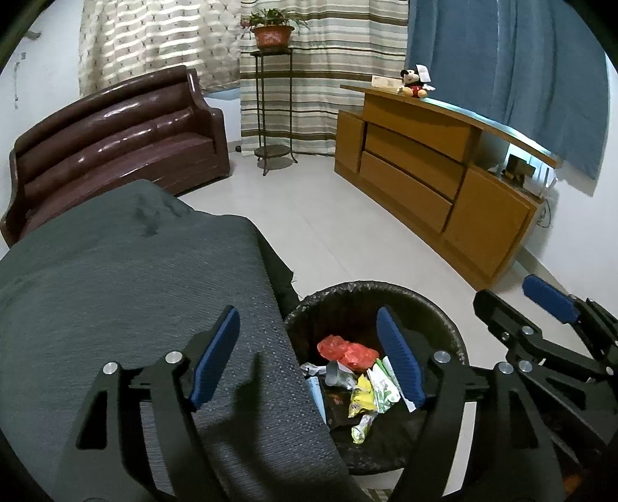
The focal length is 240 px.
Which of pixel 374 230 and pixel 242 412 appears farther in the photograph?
pixel 374 230

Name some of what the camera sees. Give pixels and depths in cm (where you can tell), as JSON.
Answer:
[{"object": "black trash bin", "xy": [444, 321], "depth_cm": 25.6}, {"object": "long wooden cabinet", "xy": [433, 174], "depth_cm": 92.9}, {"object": "metal plant stand", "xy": [272, 112], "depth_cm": 170.3}, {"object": "brown leather sofa", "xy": [116, 139]}]

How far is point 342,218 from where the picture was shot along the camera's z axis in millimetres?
1276

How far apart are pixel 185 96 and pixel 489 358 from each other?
2558 millimetres

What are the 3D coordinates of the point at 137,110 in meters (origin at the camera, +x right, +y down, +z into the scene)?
(-1.379, -1.116, 1.279)

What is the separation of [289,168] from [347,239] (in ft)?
3.067

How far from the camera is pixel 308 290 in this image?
91.2cm

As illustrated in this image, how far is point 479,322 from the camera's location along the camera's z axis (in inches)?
29.87

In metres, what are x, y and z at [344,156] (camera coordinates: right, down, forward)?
(0.235, -0.630, 1.518)

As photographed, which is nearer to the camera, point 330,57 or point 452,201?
point 452,201

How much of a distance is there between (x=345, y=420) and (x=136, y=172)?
1.629 m

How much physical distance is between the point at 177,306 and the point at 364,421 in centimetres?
25.4

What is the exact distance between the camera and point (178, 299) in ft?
0.547

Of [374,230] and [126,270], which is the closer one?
[126,270]

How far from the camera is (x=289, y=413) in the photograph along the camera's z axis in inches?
4.44

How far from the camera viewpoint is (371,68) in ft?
4.453

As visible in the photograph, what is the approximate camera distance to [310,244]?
1.122 meters

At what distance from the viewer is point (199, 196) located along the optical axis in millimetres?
1467
